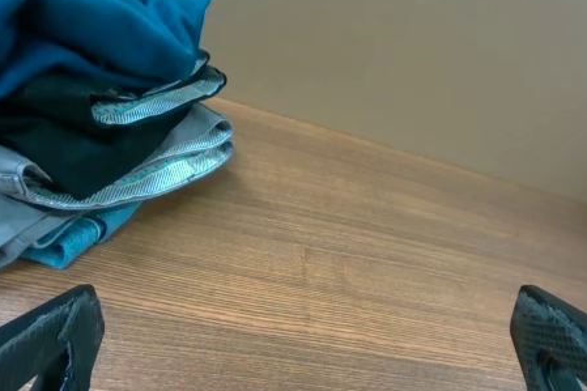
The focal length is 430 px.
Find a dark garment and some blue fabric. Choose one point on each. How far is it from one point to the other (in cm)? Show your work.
Dark garment: pixel (41, 122), depth: about 24.5 cm
Blue fabric: pixel (9, 11), depth: about 20.4 cm
Gap in the image plane: about 5.2 cm
Depth gap = 24.5 - 20.4 = 4.1 cm
Total distance = sqrt(gap in the image plane^2 + depth gap^2) = sqrt(5.2^2 + 4.1^2) = 6.6 cm
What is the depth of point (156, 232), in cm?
34.3
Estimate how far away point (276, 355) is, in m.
0.285
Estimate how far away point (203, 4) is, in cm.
33.4
